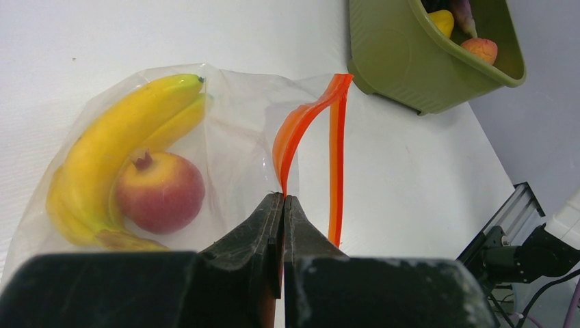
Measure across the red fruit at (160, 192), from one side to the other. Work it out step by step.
True span ≈ 6.1 cm
Edges: (148, 167), (179, 229)
Apparent span = √((179 − 148)² + (229 − 167)²) = 69 px
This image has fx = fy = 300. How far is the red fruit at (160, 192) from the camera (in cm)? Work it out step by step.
Distance = focal length × true span / apparent span = 300 × 6.1 / 69 = 26.5 cm
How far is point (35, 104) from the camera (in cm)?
28.8
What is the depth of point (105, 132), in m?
0.225
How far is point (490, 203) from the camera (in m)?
0.644
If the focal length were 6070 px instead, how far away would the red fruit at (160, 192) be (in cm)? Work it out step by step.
Distance = focal length × true span / apparent span = 6070 × 6.1 / 69 = 536.6 cm
